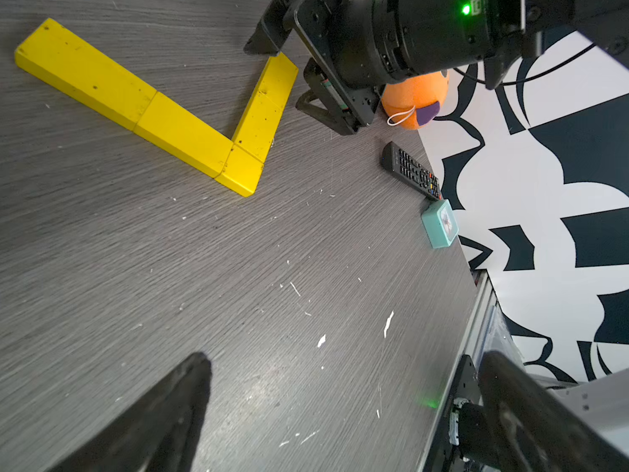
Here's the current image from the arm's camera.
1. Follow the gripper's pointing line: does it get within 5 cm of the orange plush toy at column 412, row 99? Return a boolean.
false
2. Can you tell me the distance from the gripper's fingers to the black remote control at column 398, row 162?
35.0 cm
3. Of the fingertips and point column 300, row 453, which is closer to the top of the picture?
the fingertips
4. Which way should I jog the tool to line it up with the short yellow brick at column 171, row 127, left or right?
left
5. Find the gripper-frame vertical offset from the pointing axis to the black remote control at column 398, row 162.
down by 4.0 cm
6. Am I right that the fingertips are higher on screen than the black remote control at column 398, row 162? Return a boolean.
false
